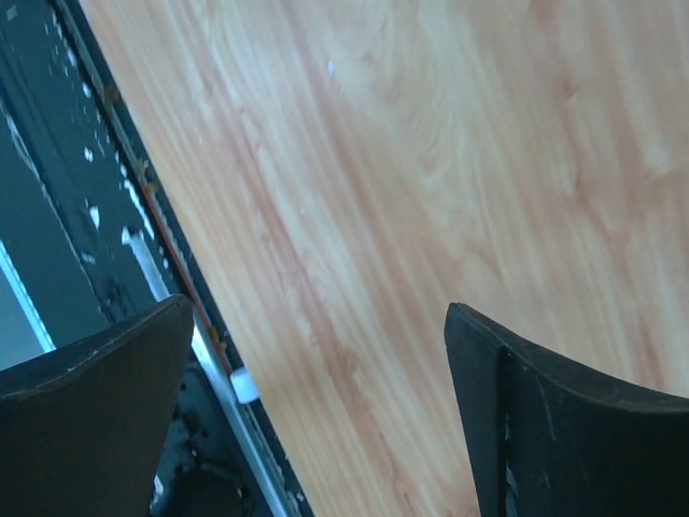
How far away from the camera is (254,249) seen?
1.037ft

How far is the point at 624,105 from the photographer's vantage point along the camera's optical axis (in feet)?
0.880

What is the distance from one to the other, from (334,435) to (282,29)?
0.278 meters

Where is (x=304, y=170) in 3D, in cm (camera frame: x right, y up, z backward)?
(-2.6, 5.7, -30.1)

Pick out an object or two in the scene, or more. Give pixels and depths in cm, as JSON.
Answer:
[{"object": "scuffed black rail", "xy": [87, 205], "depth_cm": 32.6}]

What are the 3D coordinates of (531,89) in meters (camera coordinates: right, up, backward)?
(0.110, 0.100, -0.273)

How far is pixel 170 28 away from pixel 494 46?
0.204m

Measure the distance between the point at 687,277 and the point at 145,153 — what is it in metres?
0.358

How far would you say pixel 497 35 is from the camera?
0.270 meters

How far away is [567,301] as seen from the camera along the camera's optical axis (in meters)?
0.295

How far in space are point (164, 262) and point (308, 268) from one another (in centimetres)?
10.6

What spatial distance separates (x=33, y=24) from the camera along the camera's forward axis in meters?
0.305

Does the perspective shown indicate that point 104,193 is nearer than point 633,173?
No

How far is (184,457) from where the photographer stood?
1.142 feet

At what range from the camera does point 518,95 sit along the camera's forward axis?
0.275 metres

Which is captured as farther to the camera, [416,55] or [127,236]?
[127,236]

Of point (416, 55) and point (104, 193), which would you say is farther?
point (104, 193)

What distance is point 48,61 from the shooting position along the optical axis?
0.309 meters
